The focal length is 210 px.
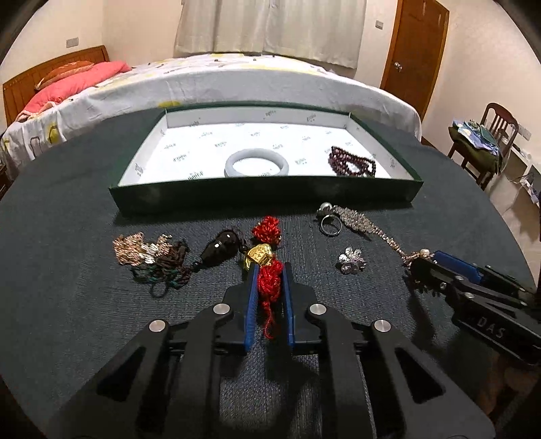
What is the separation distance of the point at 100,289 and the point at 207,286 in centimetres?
8.8

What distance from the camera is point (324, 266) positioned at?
150mm

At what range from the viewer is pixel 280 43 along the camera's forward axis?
4.316 ft

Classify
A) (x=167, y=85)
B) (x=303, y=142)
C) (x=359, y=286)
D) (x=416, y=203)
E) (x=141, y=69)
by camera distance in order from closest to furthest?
(x=359, y=286)
(x=416, y=203)
(x=303, y=142)
(x=167, y=85)
(x=141, y=69)

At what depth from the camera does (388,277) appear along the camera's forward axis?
0.480 feet

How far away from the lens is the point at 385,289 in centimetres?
13.8

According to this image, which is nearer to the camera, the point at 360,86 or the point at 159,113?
the point at 159,113

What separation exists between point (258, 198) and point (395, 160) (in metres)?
0.20

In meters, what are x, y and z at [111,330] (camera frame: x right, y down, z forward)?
(-0.107, 0.075, 0.093)

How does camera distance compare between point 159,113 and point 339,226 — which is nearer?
point 339,226

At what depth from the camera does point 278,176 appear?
160 millimetres

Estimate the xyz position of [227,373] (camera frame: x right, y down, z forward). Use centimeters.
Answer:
(-2.5, 8.8, 9.2)

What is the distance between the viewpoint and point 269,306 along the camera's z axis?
0.11 meters

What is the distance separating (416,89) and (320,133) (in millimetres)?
2485

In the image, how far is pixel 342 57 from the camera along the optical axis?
141.6 centimetres

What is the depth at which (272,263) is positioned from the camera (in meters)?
0.13

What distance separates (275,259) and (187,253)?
66 mm
